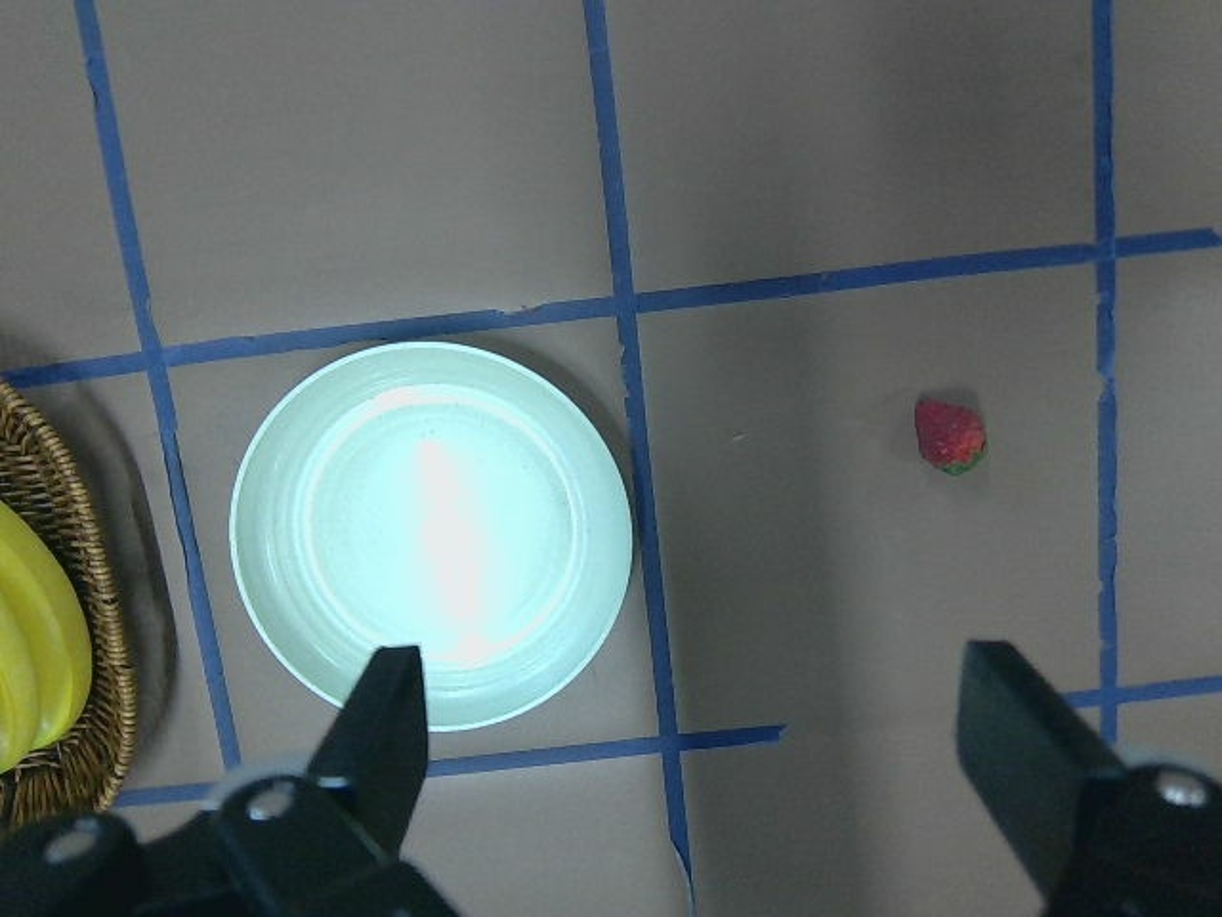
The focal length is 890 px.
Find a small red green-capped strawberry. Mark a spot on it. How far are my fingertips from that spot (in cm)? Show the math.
Where the fingertips would meet: pixel (690, 672), depth ≈ 15.9 cm
Small red green-capped strawberry: pixel (951, 444), depth ≈ 42.7 cm
Forward = object depth - fingertip depth = 42.7 - 15.9 = 26.8 cm
Right of the fingertips ≈ 14.4 cm
Down from the fingertips ≈ -4.4 cm
Total distance = √(forward² + right² + down²) = √(26.8² + 14.4² + (-4.4)²) = 30.7 cm
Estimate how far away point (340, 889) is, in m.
0.081
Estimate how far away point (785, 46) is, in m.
0.423
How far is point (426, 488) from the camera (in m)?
0.454
